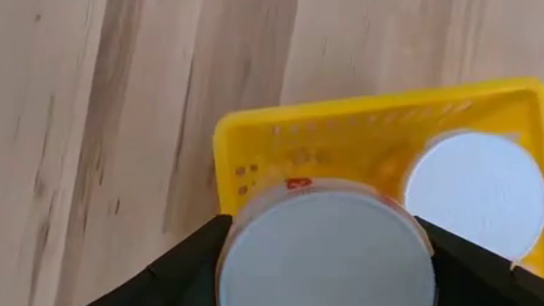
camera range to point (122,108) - 19.3 centimeters
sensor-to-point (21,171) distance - 19.3 centimeters
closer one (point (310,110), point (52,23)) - Point (310,110)
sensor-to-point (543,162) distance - 13.3 centimeters
